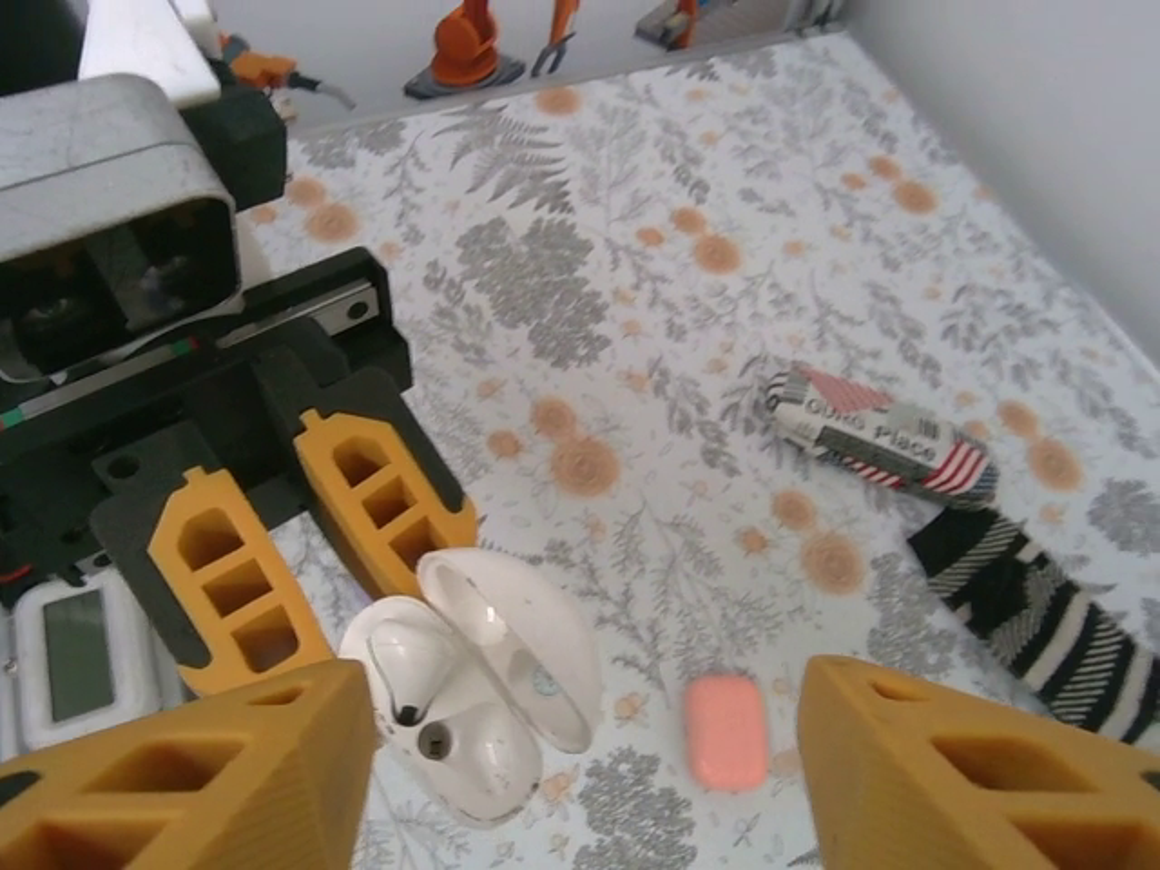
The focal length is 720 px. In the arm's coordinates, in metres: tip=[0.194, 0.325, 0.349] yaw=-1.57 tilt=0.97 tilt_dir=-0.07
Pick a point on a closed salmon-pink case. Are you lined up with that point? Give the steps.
Closed salmon-pink case: pixel (729, 731)
Where the gripper would land, going straight down: (561, 736)
Gap right in the picture ≈ 0.110 m
Gap up in the picture ≈ 0.031 m
Picture right, in the arm's axes = (cos(yaw), sin(yaw)) = (cos(-1.57), sin(-1.57)) = (0.001, -1.000)
Picture up, in the arm's axes = (-sin(yaw), cos(yaw)) = (1.000, 0.001)
Move = gap right × picture right + gap up × picture up = 0.110 × (0.001, -1.000) + 0.031 × (1.000, 0.001) = (0.031, -0.110) m
Goal = tip + move = (0.194, 0.325) + (0.031, -0.110) = (0.225, 0.215) m
Distance to move = √(0.031² + (-0.110)²) = 0.114 m
Lined up (within 0.02 m)? 0.114 ≥ 0.02, so no
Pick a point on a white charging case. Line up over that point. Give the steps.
White charging case: pixel (463, 725)
Where the gripper would land, going straight down: (561, 736)
Gap right in the picture ≈ -0.019 m
Gap up in the picture ≈ 0.001 m
Picture right, in the arm's axes = (cos(yaw), sin(yaw)) = (cos(-1.57), sin(-1.57)) = (0.001, -1.000)
Picture up, in the arm's axes = (-sin(yaw), cos(yaw)) = (1.000, 0.001)
Move = gap right × picture right + gap up × picture up = -0.019 × (0.001, -1.000) + 0.001 × (1.000, 0.001) = (0.001, 0.019) m
Goal = tip + move = (0.194, 0.325) + (0.001, 0.019) = (0.195, 0.344) m
Distance to move = √(0.001² + 0.019²) = 0.019 m
Lined up before moving (within 0.02 m)? 0.019 < 0.02, so yes
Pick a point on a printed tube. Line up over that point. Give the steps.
Printed tube: pixel (872, 435)
Where the gripper would land, going straight down: (561, 736)
Gap right in the picture ≈ 0.221 m
Gap up in the picture ≈ 0.211 m
Picture right, in the arm's axes = (cos(yaw), sin(yaw)) = (cos(-1.57), sin(-1.57)) = (0.001, -1.000)
Picture up, in the arm's axes = (-sin(yaw), cos(yaw)) = (1.000, 0.001)
Move = gap right × picture right + gap up × picture up = 0.221 × (0.001, -1.000) + 0.211 × (1.000, 0.001) = (0.211, -0.221) m
Goal = tip + move = (0.194, 0.325) + (0.211, -0.221) = (0.405, 0.104) m
Distance to move = √(0.211² + (-0.221)²) = 0.306 m
Lined up before moving (within 0.02 m)? 0.306 ≥ 0.02, so no
